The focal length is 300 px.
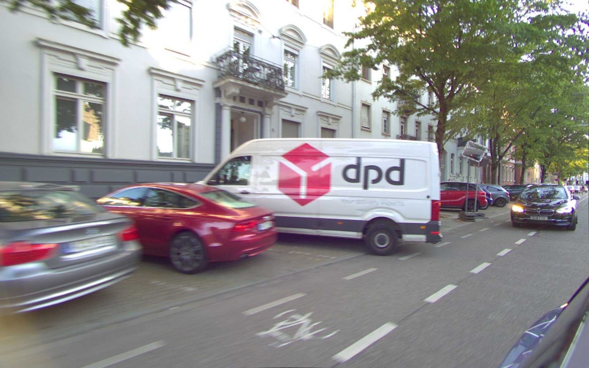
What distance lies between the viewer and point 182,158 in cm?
1110

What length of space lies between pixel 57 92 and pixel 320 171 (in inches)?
304

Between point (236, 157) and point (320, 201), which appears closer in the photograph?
point (320, 201)

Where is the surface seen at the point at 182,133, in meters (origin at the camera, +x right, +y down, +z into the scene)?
(-4.05, -1.68, 11.39)

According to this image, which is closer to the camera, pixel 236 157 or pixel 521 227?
pixel 236 157

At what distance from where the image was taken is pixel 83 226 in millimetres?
3226

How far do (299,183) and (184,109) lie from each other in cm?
657

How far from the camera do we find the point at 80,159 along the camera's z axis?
868 centimetres

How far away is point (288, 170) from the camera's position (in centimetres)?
730

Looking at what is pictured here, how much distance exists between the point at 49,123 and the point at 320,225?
378 inches

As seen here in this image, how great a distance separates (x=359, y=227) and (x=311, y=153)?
198 centimetres

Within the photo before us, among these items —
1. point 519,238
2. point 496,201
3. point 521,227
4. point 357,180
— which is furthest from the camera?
point 496,201

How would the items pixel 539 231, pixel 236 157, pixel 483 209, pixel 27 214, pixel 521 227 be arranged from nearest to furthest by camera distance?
1. pixel 27 214
2. pixel 236 157
3. pixel 539 231
4. pixel 521 227
5. pixel 483 209

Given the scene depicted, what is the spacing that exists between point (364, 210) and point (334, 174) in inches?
41.1

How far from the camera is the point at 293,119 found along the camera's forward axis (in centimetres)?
1479

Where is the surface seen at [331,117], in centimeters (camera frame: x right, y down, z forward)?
(219, -328, 1650)

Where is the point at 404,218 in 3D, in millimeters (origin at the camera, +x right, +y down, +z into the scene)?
(2510, 799, 6687)

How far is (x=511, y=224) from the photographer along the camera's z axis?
11.8 metres

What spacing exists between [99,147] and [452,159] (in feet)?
96.0

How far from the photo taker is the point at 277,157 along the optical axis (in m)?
7.42

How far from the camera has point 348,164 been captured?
7.00m

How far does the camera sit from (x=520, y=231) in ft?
32.7

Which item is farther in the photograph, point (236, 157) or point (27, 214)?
point (236, 157)
